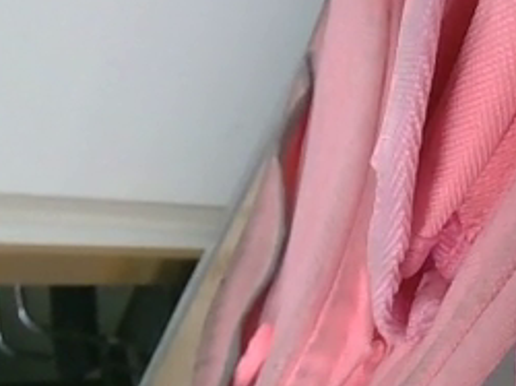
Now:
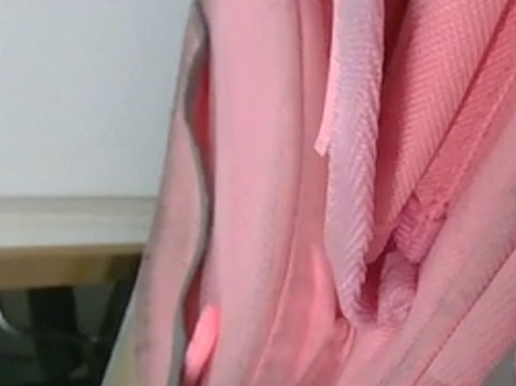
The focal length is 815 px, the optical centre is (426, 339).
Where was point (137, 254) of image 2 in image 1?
[187, 261]
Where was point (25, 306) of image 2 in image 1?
[47, 304]
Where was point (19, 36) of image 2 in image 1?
[108, 49]
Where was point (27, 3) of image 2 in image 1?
[120, 20]
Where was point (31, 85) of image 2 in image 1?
[113, 95]
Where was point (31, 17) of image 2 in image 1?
[122, 33]
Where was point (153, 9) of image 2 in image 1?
[232, 31]
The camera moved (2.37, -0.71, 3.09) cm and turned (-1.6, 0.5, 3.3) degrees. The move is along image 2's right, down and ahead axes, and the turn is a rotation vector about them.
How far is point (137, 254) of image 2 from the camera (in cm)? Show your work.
In image 1: (187, 261)
Lens distortion: small
With the camera's turn undone = (187, 261) rotated by (1.6, -0.5, -3.3) degrees = (174, 252)
Shift in x = 174 - 137 = 37 px
Pixels from centre = 174 - 426 = -252 px
Depth = (focal length * move right - pixels from centre * move ahead) / shift = (815 * 2.37 - (-252) * 3.09) / 37 = (1931.55 - (-778.68)) / 37 = 2710.23 / 37 = 73.2 cm
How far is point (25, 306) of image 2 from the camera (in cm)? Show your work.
In image 1: (47, 304)
Lens distortion: small
With the camera's turn undone = (47, 304) rotated by (1.6, -0.5, -3.3) degrees = (36, 303)
Shift in x = 36 - 25 = 11 px
Pixels from centre = 36 - 426 = -390 px
Depth = (focal length * move right - pixels from centre * move ahead) / shift = (815 * 2.37 - (-390) * 3.09) / 11 = (1931.55 - (-1205.1)) / 11 = 3136.65 / 11 = 285.2 cm
